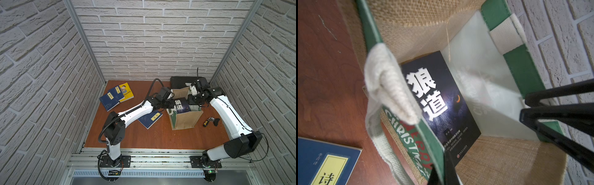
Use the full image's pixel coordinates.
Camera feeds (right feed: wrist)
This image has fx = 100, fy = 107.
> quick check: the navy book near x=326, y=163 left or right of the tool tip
Left
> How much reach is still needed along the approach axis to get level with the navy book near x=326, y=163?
Approximately 4.7 cm
